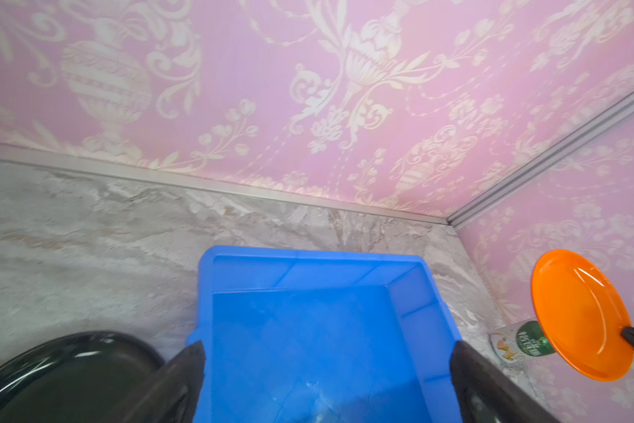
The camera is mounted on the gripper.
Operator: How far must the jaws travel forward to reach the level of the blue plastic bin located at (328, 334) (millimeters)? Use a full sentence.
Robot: The remaining forward travel before the fingers are even with the blue plastic bin located at (328, 334) is 198 millimeters.
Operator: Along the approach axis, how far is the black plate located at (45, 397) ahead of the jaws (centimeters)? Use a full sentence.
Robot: Only counting the approach direction, the black plate located at (45, 397) is forward of the fingertip plane by 6.8 centimeters.
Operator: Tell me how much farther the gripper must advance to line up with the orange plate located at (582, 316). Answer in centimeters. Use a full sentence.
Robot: To be level with the orange plate located at (582, 316), the gripper must still advance 17.6 centimeters.
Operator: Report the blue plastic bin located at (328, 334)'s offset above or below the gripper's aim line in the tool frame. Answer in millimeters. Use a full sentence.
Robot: In the end effector's frame, the vertical correction needed to align with the blue plastic bin located at (328, 334) is 235 millimeters down.
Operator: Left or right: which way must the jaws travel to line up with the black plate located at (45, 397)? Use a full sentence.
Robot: With the gripper as reference, the black plate located at (45, 397) sits to the left.
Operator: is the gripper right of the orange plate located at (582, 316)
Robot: nope
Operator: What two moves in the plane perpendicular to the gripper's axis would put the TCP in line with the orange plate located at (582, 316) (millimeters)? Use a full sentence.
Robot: The alignment correction needed for the orange plate located at (582, 316) in the gripper frame is 341 millimeters right and 179 millimeters down.
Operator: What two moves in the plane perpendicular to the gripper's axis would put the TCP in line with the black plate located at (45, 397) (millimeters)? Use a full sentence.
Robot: To center the black plate located at (45, 397) on the tool axis, the gripper moves 239 millimeters left and 142 millimeters down.
